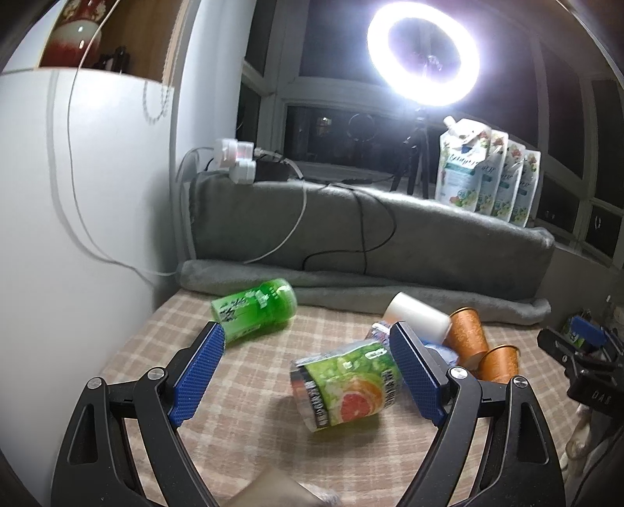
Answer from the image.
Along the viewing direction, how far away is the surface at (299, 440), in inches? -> 7.7 in or so.
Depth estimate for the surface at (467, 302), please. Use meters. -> Looks like 0.387 m.
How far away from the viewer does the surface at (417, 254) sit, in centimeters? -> The surface at (417, 254) sits about 40.5 cm away.
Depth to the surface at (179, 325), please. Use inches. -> Roughly 13.0 in from the viewpoint.
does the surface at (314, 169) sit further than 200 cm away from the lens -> no
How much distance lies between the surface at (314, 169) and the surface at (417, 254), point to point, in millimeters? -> Roughly 836 mm.
